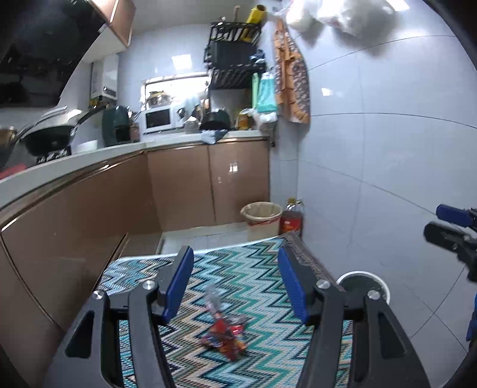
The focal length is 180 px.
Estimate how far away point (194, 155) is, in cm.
125.3
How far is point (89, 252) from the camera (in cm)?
41.6
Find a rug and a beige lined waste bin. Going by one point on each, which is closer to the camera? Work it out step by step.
Rug: pixel (246, 274), depth ≈ 42.5 cm
Beige lined waste bin: pixel (267, 228), depth ≈ 117.0 cm
Comparison: 42.5 < 117.0
Answer: rug
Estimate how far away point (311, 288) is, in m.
0.07
